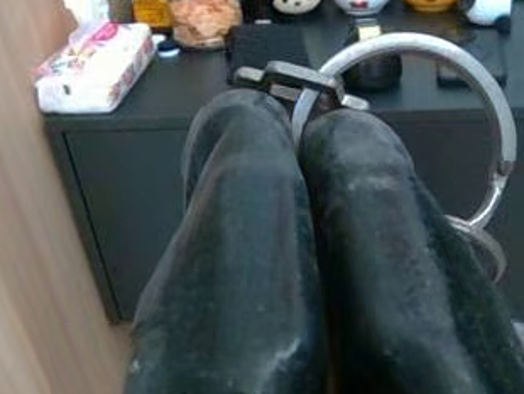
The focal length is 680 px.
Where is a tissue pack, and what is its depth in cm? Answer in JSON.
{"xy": [93, 63], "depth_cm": 80.9}
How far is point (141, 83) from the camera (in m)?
0.881
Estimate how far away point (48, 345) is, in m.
0.835
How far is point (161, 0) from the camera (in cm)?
100.3
